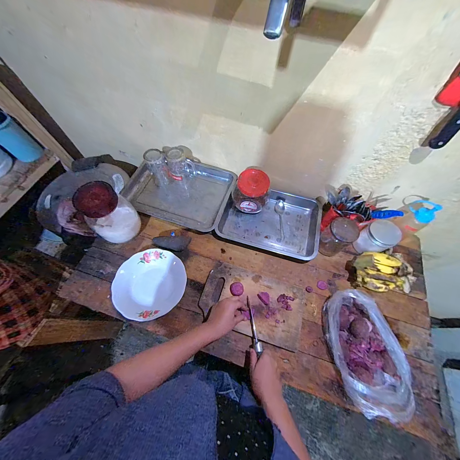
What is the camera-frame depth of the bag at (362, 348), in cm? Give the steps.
Edges: (344, 289), (396, 424)
Real size across the view ≈ 38.0 cm
Size in the image = sqrt((396 - 344)^2 + (424 - 289)^2) = 145 px
Focal length ≈ 200 px
Distance = focal length * real size / size in the image = 200 * 38.0 / 145 = 52.4 cm
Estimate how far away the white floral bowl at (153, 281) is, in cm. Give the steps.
Edges: (111, 285), (186, 285)
Real size across the view ≈ 22.8 cm
Size in the image = 186 - 111 = 75 px
Distance = focal length * real size / size in the image = 200 * 22.8 / 75 = 60.8 cm
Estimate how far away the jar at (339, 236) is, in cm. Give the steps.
Edges: (320, 253), (355, 220)
Real size across the view ≈ 15.3 cm
Size in the image = sqrt((355 - 320)^2 + (253 - 220)^2) = 48 px
Distance = focal length * real size / size in the image = 200 * 15.3 / 48 = 63.8 cm
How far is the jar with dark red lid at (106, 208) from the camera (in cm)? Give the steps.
Edges: (80, 186), (132, 238)
Real size across the view ≈ 22.6 cm
Size in the image = sqrt((132 - 80)^2 + (238 - 186)^2) = 74 px
Distance = focal length * real size / size in the image = 200 * 22.6 / 74 = 61.1 cm
